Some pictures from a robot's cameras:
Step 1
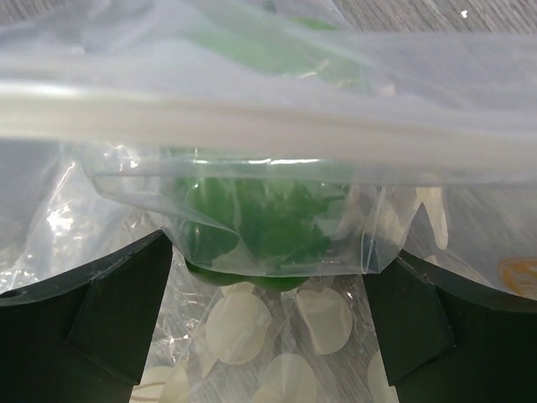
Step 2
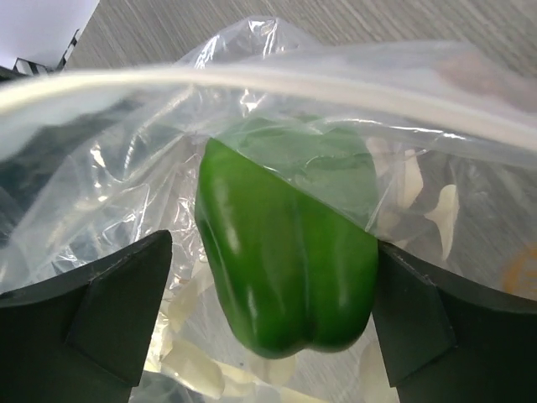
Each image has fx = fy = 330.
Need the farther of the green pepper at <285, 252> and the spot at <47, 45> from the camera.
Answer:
the spot at <47, 45>
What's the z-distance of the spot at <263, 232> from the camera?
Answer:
111 mm
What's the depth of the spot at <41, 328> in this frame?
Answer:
66 mm
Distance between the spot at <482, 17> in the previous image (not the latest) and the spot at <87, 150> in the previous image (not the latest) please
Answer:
203 mm
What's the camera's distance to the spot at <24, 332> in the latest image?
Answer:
62 mm
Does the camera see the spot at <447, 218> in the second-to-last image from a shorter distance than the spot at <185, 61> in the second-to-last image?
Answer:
yep
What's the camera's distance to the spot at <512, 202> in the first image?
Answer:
138 mm
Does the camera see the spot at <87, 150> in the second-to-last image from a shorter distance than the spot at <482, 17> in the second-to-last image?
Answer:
nope
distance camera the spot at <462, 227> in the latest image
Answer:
172 mm
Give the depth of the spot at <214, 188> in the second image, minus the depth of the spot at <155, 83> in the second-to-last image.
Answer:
-62 mm
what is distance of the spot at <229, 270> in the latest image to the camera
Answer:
111 mm
